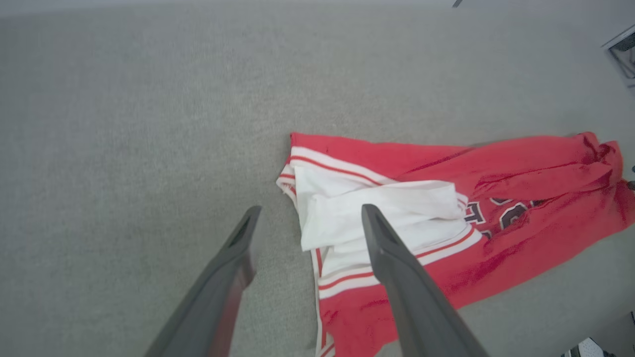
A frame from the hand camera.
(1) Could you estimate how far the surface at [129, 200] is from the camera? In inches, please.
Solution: Approximately 7.6 inches.
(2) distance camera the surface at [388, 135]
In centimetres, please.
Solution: Approximately 25.6 centimetres.
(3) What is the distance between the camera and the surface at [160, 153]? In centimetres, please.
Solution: Approximately 20.9 centimetres.
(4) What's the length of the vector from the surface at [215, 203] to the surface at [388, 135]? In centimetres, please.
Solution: Approximately 18.0 centimetres.
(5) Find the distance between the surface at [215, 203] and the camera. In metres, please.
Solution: Approximately 0.204 metres.
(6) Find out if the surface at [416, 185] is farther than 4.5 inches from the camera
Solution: Yes.
